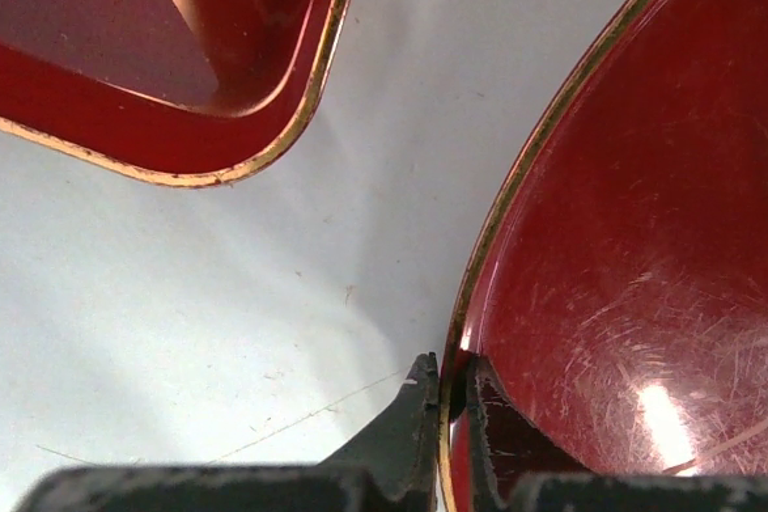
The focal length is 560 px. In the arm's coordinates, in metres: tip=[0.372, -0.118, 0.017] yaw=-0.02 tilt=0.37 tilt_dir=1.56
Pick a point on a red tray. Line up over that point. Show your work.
Red tray: at (156, 76)
Spot straight below the gripper: (457, 360)
Gap right in the picture ≈ -0.062 m
Gap up in the picture ≈ 0.074 m
Picture right, in the arm's axes = (cos(yaw), sin(yaw)) = (cos(-0.02), sin(-0.02)) = (1.000, -0.020)
Picture up, in the arm's axes = (-sin(yaw), cos(yaw)) = (0.020, 1.000)
Move = gap right × picture right + gap up × picture up = -0.062 × (1.000, -0.020) + 0.074 × (0.020, 1.000) = (-0.061, 0.075) m
New position = tip + move = (0.372, -0.118) + (-0.061, 0.075) = (0.311, -0.043) m
Distance to move = √((-0.061)² + 0.075²) = 0.097 m
Already lined up (within 0.02 m)? 0.097 ≥ 0.02, so no
